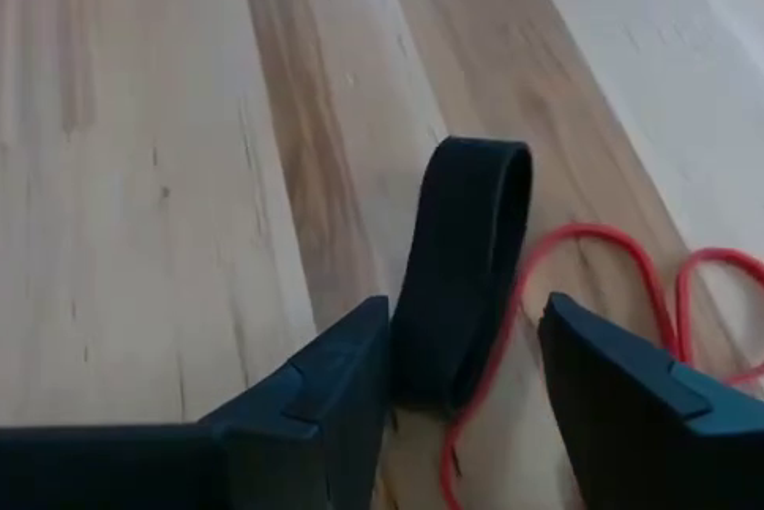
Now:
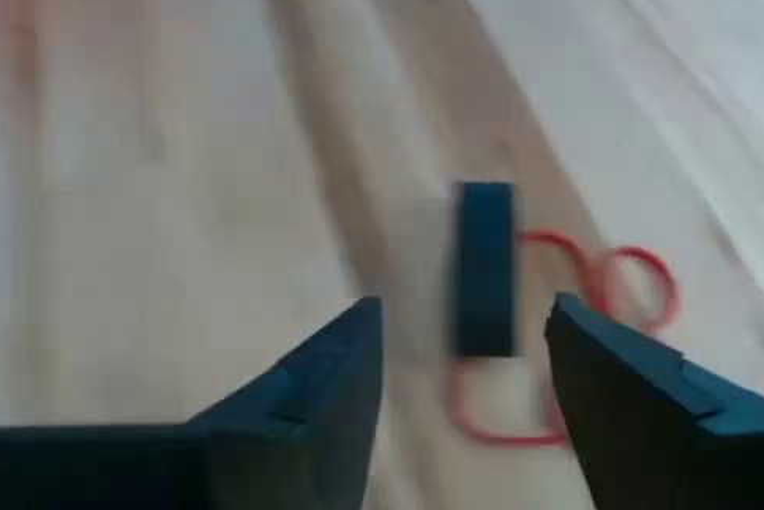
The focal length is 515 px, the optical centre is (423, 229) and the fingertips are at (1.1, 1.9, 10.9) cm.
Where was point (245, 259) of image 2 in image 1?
[170, 253]
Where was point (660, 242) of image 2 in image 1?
out of view
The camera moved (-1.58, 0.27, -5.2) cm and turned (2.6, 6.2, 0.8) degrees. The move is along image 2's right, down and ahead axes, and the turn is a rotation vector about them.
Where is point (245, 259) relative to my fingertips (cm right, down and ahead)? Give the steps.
In image 1: (170, 253)
Lens distortion: small
With the camera's turn undone = (170, 253) rotated by (-2.6, -6.2, -0.8) degrees = (96, 283)
Disparity in x = 96 − 245 = -149 px
Pixels from centre = 96 − 423 = -327 px
Depth = (focal length × move right − pixels from centre × move ahead) ÷ disparity = (515 × (-1.58) − (-327) × (-5.2)) ÷ (-149) = (-813.7 − 1700.4) ÷ (-149) = -2514.1 ÷ (-149) = 16.9 cm
Right of the camera = (x − centre x) × depth ÷ focal length = (245 − 423) × 16.9 ÷ 515 = -5.8 cm
Down from the camera = (y − centre y) × depth ÷ focal length = (259 − 229) × 16.9 ÷ 515 = 1.0 cm
From the fingertips = (right, down, depth) − fingertips = (-5.8, 1.0, 16.9) − (1.1, 1.9, 10.9) = (-6.9, -0.9, 6.0) cm
Between the fingers? no
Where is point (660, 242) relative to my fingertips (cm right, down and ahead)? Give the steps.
In image 1: out of view, so can't triangulate
Depth ≈ 17.8 cm
Right of the camera = (x − centre x) × depth ÷ focal length = (660 − 423) × 17.8 ÷ 515 = 8.2 cm
Down from the camera = (y − centre y) × depth ÷ focal length = (242 − 229) × 17.8 ÷ 515 = 0.4 cm
From the fingertips = (right, down, depth) − fingertips = (8.2, 0.4, 17.8) − (1.1, 1.9, 10.9) = (7.1, -1.5, 6.9) cm
Between the fingers? no
